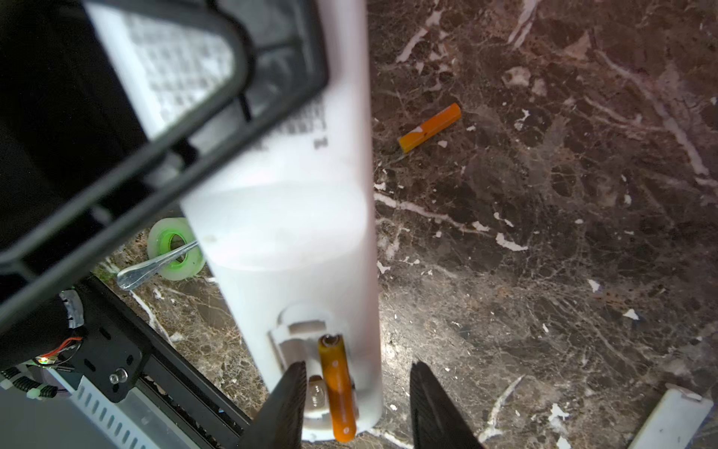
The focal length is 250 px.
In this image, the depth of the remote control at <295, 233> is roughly 6.4 centimeters.
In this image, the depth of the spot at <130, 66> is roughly 4.5 centimeters.
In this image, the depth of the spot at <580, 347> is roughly 17.2 centimeters.
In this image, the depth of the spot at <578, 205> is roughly 16.5 centimeters.
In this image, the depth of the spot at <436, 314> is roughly 18.9 centimeters.
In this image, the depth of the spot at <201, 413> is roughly 24.0 centimeters.
